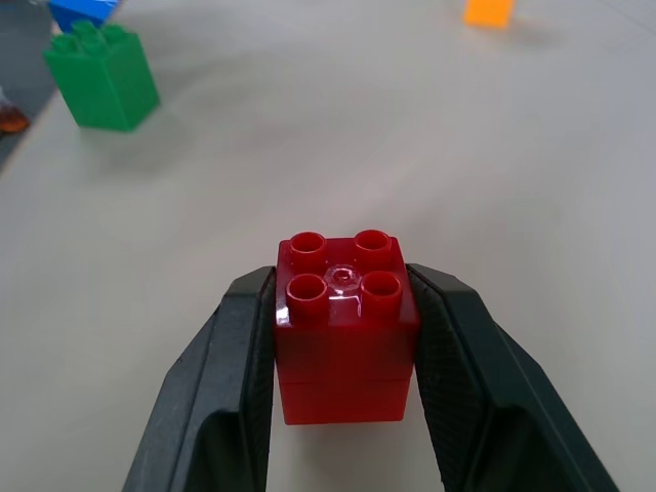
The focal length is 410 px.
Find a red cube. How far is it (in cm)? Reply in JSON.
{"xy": [346, 315], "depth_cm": 8.3}
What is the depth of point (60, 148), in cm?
20.0
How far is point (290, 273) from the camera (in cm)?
9.4
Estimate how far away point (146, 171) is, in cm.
18.7
